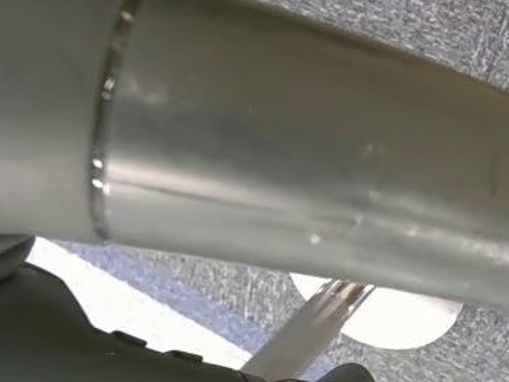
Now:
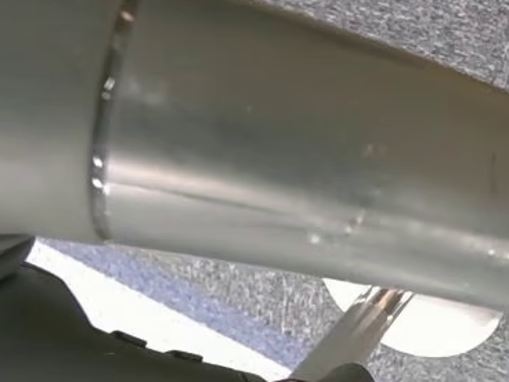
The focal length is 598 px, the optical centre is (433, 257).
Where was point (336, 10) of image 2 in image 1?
[311, 5]
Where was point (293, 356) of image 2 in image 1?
[255, 341]
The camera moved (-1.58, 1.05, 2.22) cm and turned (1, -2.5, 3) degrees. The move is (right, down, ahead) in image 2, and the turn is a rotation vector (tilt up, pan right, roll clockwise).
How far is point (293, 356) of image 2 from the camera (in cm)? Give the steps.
Same point in image 1: (255, 341)
Lens distortion: small
Corrected for the turn = (255, 341) rotated by (-1, 2.5, -3) degrees = (287, 359)
Parallax in x = 287 - 293 = -6 px, too small to triangulate
Depth ~ 109.1 cm
